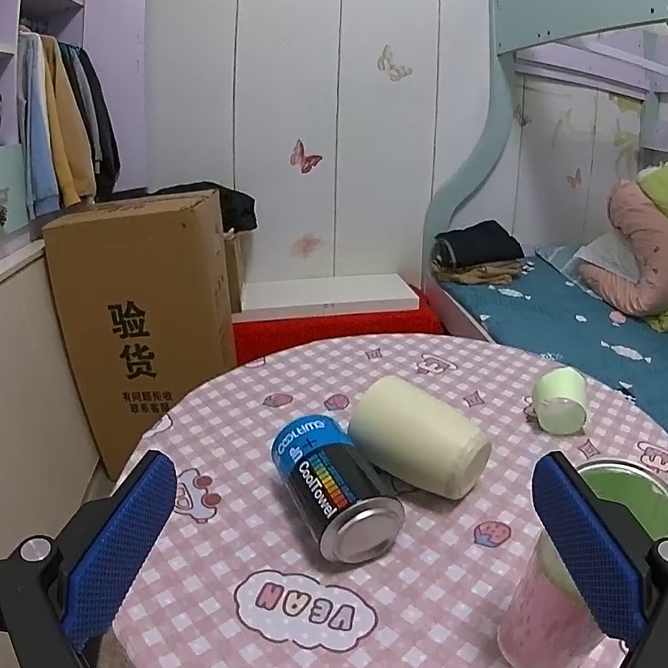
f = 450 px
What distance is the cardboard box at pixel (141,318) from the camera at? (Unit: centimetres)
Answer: approximately 105.7 cm
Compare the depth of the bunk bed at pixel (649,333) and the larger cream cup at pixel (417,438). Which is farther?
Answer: the bunk bed
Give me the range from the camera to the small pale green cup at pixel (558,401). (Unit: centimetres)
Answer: approximately 41.0 cm
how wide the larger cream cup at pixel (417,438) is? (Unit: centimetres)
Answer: approximately 7.3 cm
